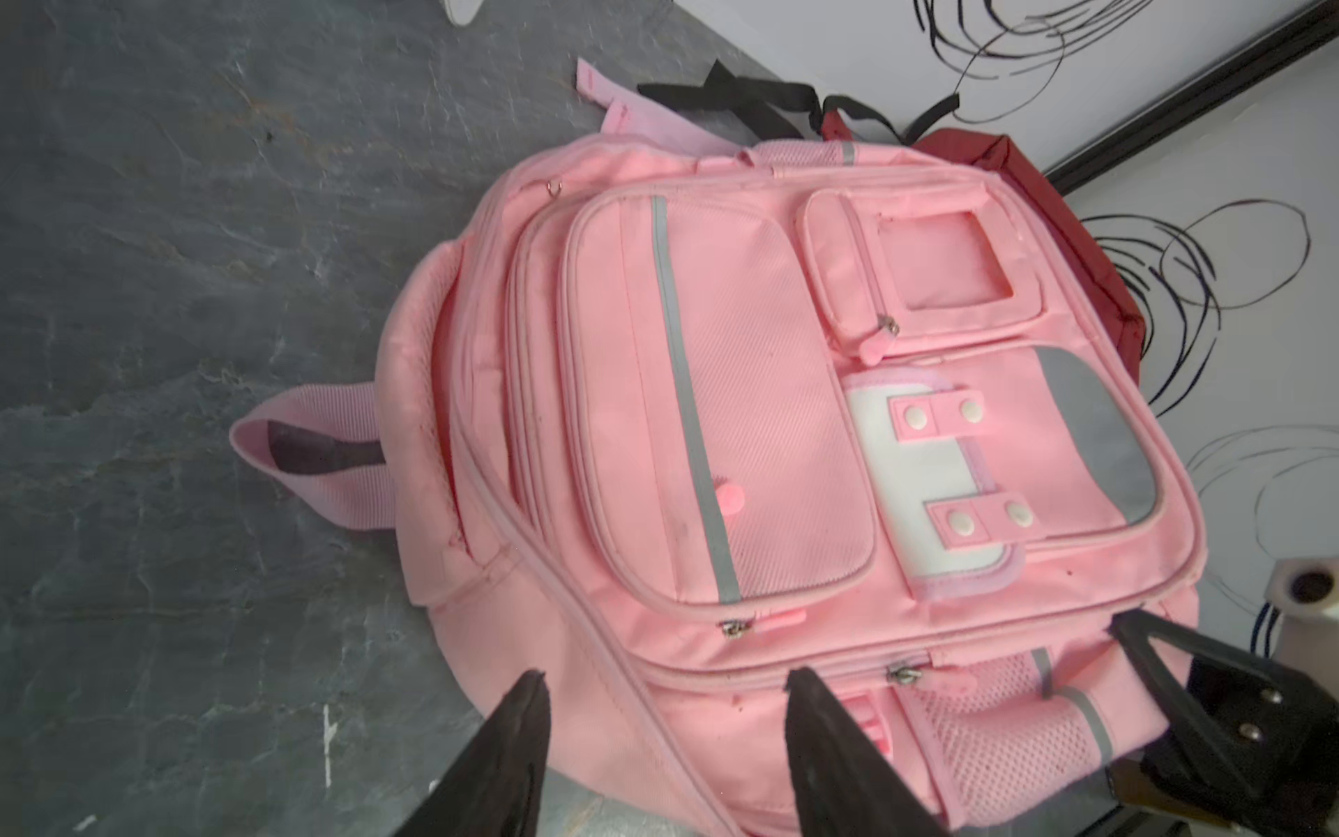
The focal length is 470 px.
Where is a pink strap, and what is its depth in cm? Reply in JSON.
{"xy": [351, 495], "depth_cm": 18.8}
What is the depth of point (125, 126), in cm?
19.4
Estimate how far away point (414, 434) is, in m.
0.166
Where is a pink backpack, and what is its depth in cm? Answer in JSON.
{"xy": [760, 420], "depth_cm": 22.4}
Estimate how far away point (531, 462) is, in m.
0.189
